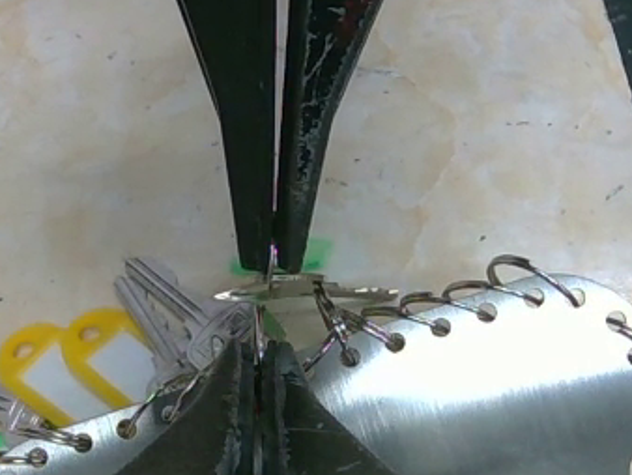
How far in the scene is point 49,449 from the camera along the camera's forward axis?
5.95 inches

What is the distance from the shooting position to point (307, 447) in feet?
0.30

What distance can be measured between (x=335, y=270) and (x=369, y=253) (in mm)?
10

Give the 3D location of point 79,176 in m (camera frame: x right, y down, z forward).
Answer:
(-0.074, -0.019, 0.224)

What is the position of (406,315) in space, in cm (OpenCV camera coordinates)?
(1.9, 1.7, 15.7)

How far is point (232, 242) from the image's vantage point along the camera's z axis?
208 millimetres

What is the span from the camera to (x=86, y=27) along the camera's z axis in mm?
252

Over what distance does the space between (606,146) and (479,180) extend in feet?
0.12

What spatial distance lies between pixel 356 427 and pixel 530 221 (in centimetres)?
8.3

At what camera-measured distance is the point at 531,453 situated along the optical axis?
0.15 m

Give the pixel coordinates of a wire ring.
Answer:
(275, 288)

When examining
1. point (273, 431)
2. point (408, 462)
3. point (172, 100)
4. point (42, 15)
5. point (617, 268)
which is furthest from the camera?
point (42, 15)

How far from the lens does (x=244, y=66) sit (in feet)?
0.38

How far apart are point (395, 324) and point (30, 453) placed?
0.08m

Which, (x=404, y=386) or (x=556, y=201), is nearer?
(x=404, y=386)

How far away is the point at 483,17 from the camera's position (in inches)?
9.20

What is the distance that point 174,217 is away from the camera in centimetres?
21.4

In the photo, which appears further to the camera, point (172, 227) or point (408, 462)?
point (172, 227)
